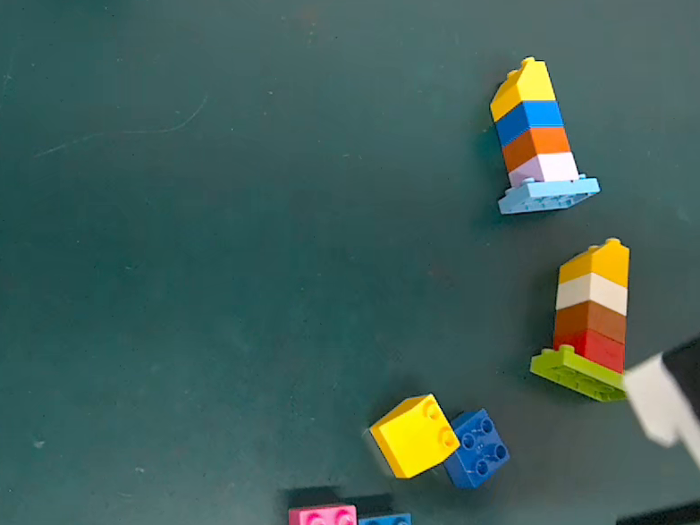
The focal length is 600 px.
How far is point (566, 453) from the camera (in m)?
0.387
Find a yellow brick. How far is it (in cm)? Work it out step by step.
Position in the image: (416, 434)
Endpoints: (383, 453), (446, 418)
Size in the image = √((446 − 383)² + (453 − 418)²) = 72 px
Real size ≈ 3.9 cm
Distance from the camera = focal length × real size ÷ size in the image = 600 × 3.9 ÷ 72 = 32.5 cm
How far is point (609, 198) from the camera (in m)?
0.458
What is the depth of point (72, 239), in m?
0.311
